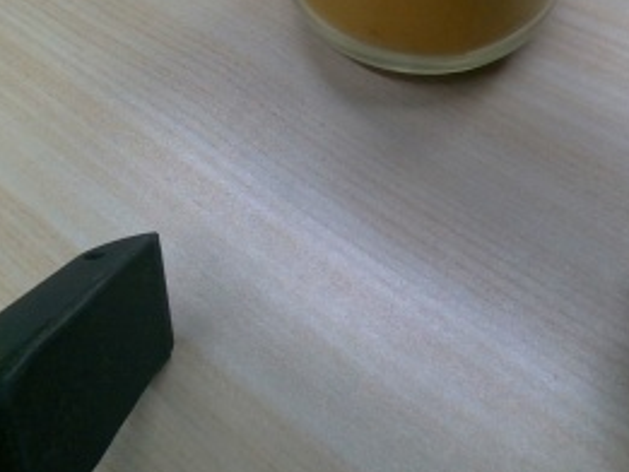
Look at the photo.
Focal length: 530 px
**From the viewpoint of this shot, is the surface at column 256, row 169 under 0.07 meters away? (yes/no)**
No.

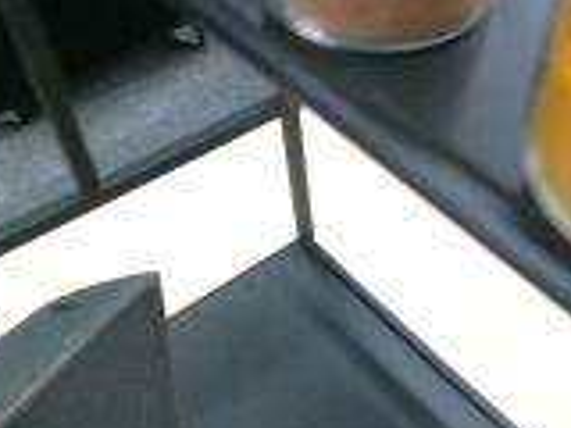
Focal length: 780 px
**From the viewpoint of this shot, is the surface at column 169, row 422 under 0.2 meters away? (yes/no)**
Yes.

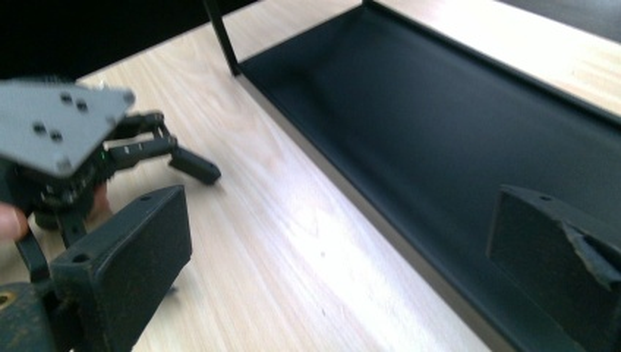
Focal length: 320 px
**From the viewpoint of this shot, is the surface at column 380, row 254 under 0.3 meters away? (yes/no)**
Yes.

